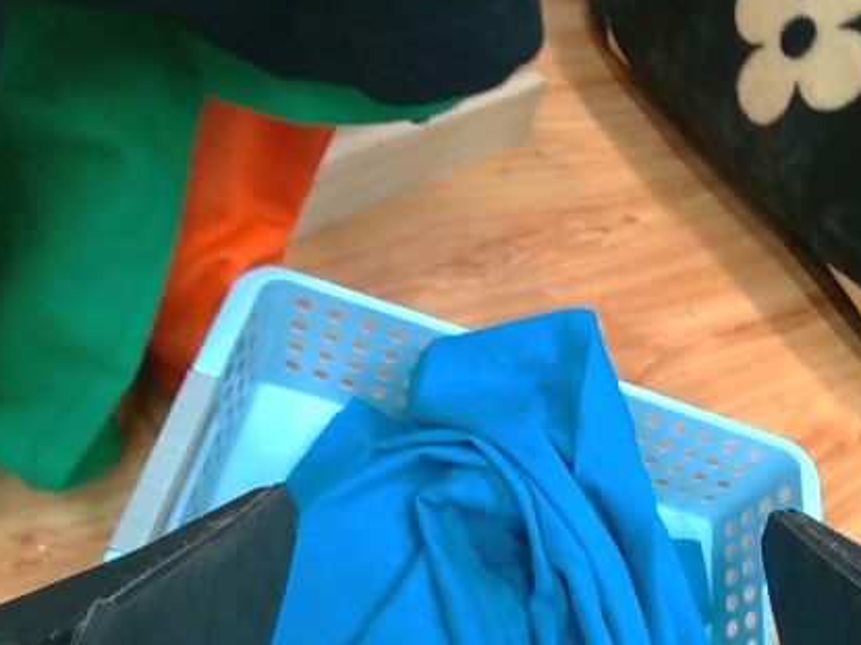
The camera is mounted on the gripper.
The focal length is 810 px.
Question: Is the target, the blue garment at (488, 635), left or right of where the fingers are?
Answer: Left, that's it.

Question: Robot, how far forward along the gripper's pointing direction is the blue garment at (488, 635) from your fingertips?
Answer: 5.4 cm more.

